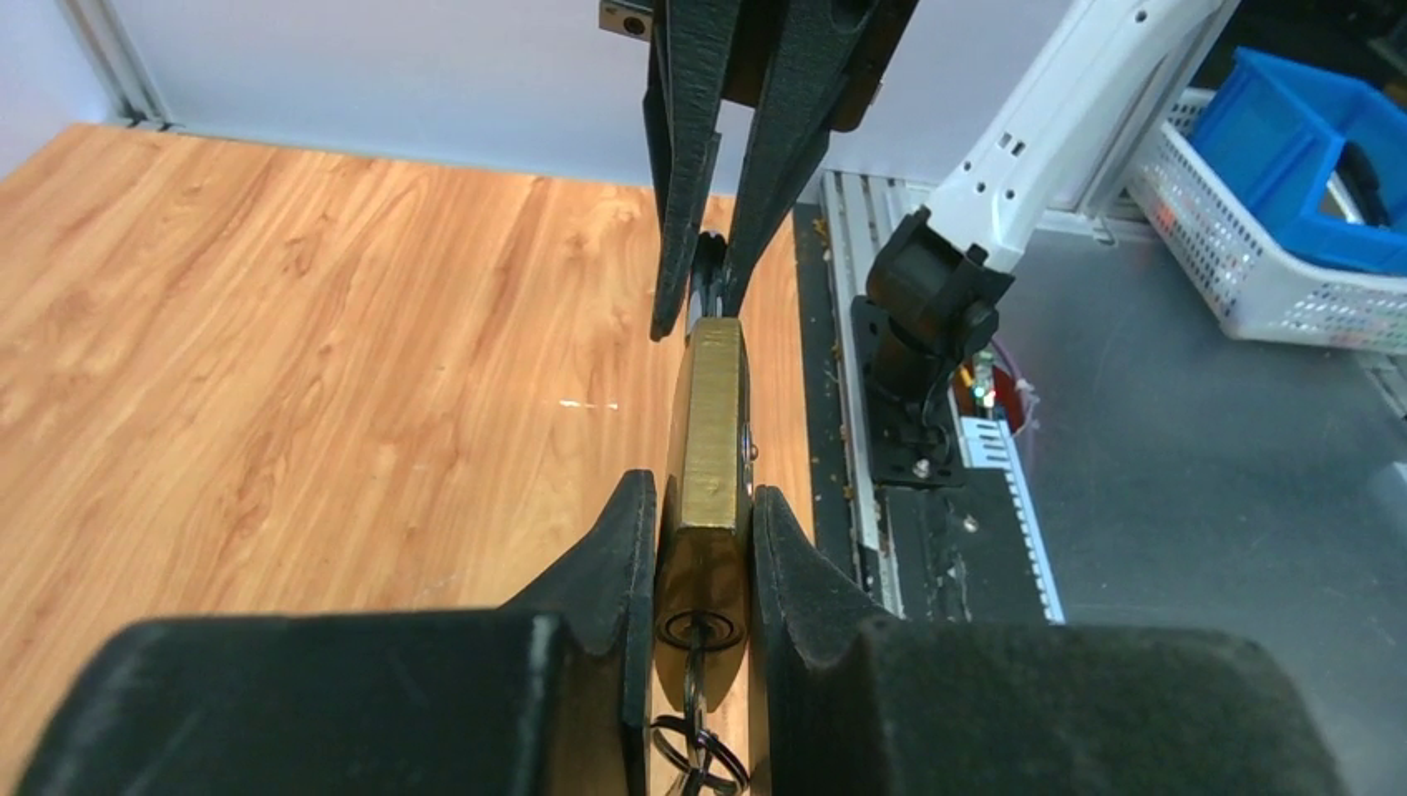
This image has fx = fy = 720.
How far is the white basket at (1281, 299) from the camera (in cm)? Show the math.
True size ≈ 27.9 cm
Opposite edges: (1145, 142), (1360, 349)
Size in the image = √((1360 − 1145)² + (349 − 142)²) = 298 px
Depth = focal length × true size / size in the image = 720 × 27.9 / 298 = 67.4 cm
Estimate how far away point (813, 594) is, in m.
0.085
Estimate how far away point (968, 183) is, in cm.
45.3
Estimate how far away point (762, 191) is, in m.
0.154
